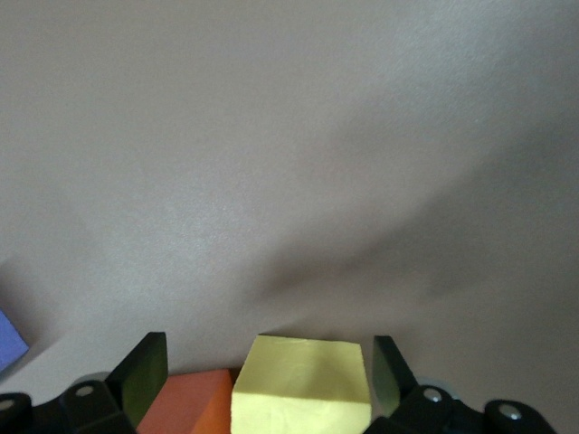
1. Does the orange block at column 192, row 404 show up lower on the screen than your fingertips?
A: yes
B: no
A
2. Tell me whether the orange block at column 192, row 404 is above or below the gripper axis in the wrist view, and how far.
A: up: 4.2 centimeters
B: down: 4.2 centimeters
B
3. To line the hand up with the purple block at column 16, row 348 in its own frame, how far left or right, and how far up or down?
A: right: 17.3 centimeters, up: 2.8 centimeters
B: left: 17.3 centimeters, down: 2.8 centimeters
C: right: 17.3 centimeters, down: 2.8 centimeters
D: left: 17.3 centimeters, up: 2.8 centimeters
B
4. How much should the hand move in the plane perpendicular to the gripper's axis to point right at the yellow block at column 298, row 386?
right: 1.3 centimeters, down: 1.7 centimeters
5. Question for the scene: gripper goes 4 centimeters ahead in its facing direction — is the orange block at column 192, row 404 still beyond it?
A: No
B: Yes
A
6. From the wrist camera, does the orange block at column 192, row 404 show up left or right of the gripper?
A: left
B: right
A
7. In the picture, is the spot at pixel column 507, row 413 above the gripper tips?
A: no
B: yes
A
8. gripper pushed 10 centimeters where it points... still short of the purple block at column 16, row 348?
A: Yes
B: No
B
